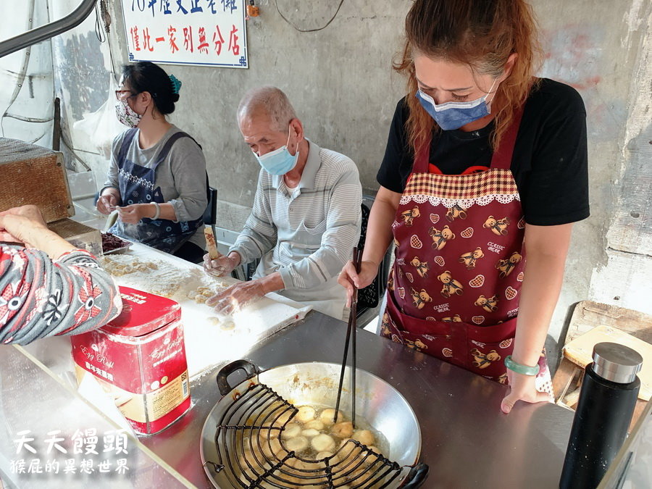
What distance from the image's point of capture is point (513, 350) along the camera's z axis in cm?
128

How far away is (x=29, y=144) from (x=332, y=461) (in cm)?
139

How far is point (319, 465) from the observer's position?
1.02 metres

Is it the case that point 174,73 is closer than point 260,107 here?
No

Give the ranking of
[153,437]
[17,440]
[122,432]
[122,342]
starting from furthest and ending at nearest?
[153,437]
[122,342]
[17,440]
[122,432]

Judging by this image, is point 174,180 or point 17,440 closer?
point 17,440

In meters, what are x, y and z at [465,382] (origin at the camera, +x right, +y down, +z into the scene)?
(0.40, 0.39, 1.31)

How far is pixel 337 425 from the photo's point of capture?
1.15 metres

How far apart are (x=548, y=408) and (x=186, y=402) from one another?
944mm

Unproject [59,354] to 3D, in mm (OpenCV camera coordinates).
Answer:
(-665, 275, 1146)

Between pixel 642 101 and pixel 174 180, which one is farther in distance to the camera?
pixel 174 180

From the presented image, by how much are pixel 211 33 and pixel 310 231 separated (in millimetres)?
2441

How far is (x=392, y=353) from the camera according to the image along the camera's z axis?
1.46m

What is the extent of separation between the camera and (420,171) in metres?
1.46

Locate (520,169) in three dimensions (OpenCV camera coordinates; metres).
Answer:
(0.55, -0.21, 1.30)

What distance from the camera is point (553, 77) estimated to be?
2.42 m

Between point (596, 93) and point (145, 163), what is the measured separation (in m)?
2.56

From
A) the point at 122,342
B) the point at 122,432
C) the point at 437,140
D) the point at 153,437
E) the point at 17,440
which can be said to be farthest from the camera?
the point at 437,140

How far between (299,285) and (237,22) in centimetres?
254

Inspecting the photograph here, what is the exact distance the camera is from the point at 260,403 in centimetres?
113

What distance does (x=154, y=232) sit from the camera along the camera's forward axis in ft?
9.18

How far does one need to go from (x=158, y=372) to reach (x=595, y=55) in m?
2.44

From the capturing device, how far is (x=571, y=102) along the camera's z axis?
123cm
